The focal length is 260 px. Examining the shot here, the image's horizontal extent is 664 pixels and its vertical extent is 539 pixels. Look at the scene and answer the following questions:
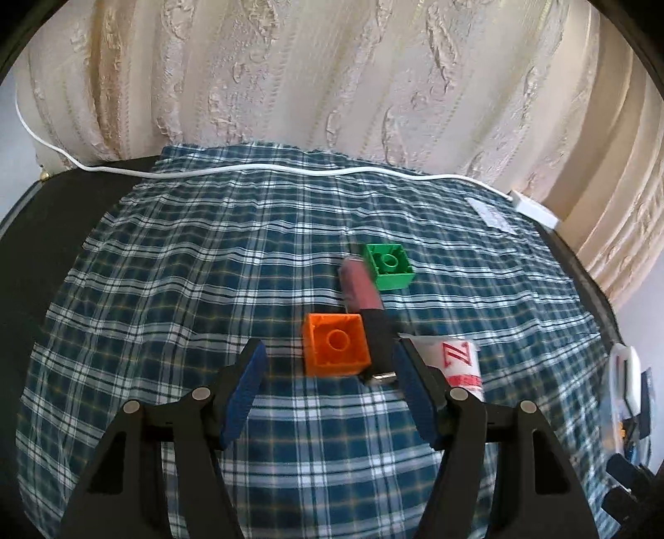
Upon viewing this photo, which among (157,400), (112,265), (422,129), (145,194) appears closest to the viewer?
(157,400)

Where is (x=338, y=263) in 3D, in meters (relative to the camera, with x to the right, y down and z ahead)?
(0.009, -0.011, 0.202)

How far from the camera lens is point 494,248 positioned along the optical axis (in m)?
0.278

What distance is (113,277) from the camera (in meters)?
0.150

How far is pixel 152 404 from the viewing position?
0.103 meters

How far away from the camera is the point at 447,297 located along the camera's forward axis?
0.202 m

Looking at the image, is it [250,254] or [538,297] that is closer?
[250,254]

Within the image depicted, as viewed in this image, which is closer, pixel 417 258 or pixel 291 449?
pixel 291 449

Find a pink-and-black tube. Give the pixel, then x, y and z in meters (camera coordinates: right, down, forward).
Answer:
(367, 304), at (0.026, 0.018, 0.162)

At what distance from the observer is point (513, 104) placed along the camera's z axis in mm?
251

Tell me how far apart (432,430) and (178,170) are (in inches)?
13.97

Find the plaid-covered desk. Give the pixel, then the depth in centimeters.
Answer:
[165,270], 16.5 centimeters

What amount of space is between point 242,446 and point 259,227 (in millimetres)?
175

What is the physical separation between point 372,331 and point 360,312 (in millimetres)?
14

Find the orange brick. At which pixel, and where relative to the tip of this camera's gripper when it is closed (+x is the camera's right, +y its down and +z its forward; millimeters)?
(336,344), offset (5, 2, 6)

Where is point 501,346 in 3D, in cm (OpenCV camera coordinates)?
(14.9, 5.9, 17.5)

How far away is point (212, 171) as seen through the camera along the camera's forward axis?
0.893ft

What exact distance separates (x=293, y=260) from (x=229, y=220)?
0.078 metres

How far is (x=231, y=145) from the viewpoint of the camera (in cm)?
32.6

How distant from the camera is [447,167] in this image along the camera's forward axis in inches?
14.81
